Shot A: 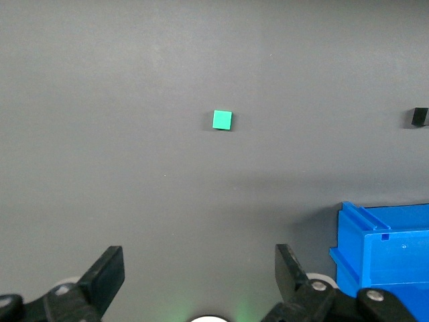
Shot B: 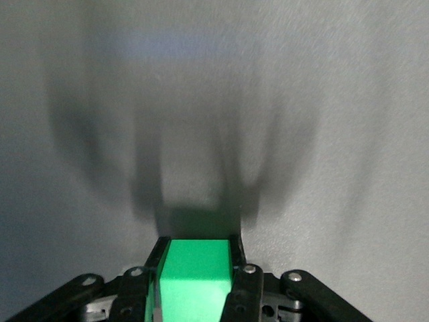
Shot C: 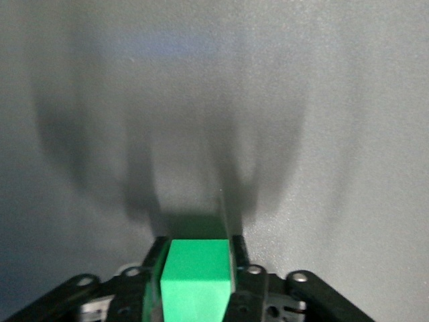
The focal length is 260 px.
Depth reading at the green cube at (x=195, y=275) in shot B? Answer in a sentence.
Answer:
Looking through the camera, the green cube at (x=195, y=275) in shot B is about 12.4 cm away.
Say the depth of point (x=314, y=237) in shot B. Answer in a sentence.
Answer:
The camera sees point (x=314, y=237) in shot B at a depth of 14.7 cm.
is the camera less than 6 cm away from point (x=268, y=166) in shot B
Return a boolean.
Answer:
false
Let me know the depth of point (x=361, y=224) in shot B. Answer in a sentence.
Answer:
From where the picture was taken, point (x=361, y=224) in shot B is about 14.1 cm away.
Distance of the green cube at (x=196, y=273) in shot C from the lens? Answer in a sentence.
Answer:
The green cube at (x=196, y=273) in shot C sits 13.0 cm from the camera.
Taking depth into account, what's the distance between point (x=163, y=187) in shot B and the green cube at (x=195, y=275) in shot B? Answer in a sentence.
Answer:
Measured in 3D, the distance from point (x=163, y=187) in shot B to the green cube at (x=195, y=275) in shot B is 4.9 cm.
